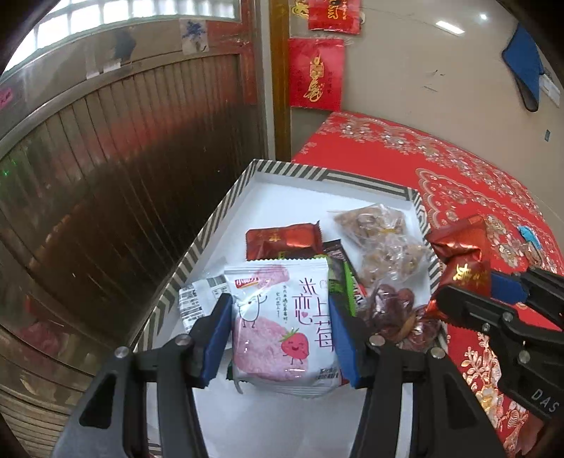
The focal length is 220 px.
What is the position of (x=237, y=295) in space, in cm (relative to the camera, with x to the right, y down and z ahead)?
(-2.3, 2.9, 11.4)

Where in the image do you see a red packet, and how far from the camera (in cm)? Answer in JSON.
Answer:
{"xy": [282, 243], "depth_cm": 19.4}

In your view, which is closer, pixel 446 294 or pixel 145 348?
pixel 446 294

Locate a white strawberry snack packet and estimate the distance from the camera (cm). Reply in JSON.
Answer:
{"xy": [285, 327], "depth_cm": 10.1}

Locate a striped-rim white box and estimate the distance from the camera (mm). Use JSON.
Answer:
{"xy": [219, 211], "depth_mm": 214}

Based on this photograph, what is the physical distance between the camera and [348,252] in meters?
0.211

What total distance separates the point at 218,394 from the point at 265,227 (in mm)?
175

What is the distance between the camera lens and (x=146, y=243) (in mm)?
355

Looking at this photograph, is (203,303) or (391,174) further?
(391,174)

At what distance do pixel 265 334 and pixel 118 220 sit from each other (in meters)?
0.325

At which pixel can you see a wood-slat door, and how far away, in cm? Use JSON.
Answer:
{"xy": [123, 175], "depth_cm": 26.8}

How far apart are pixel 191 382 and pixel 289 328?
55 millimetres

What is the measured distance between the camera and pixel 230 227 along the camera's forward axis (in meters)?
0.241

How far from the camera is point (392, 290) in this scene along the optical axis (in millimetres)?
133

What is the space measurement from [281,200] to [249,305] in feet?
0.603

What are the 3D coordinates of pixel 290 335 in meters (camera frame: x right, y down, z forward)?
(0.006, 0.046, 0.099)

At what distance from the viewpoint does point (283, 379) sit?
8.6cm

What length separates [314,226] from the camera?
0.214 m

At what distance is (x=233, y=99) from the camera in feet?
1.517

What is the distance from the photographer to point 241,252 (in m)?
0.218

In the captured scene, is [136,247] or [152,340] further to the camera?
[136,247]
